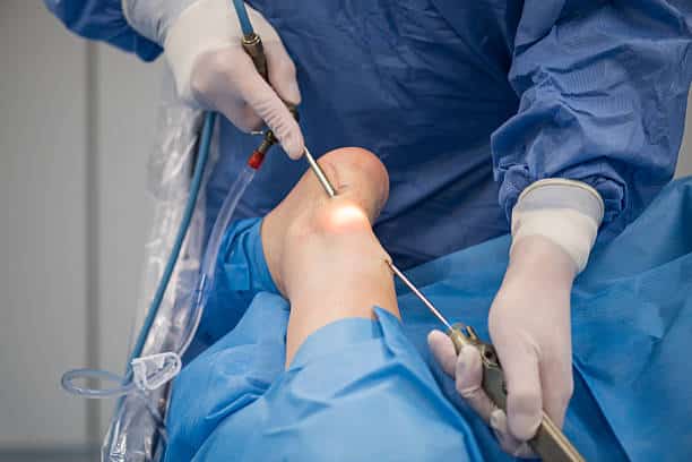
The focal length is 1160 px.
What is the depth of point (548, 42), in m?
1.204
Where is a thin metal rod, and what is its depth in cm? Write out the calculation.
Position in the image: (418, 294)
Endpoints: (386, 261), (451, 327)
Size in the image = √((451 - 386)² + (327 - 261)²) = 93 px
Actual size ≈ 9.1 cm
Depth = focal length · actual size / size in the image = 1160 · 9.1 / 93 = 113.5 cm
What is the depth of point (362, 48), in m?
1.354
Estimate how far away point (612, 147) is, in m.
1.127
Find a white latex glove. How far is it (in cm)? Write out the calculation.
Position in the image: (530, 314)
Endpoints: (501, 445), (567, 182)
Size in the image = √((567 - 501)² + (445 - 182)²) = 271 px
Actual size ≈ 24.9 cm
Depth = focal length · actual size / size in the image = 1160 · 24.9 / 271 = 106.6 cm
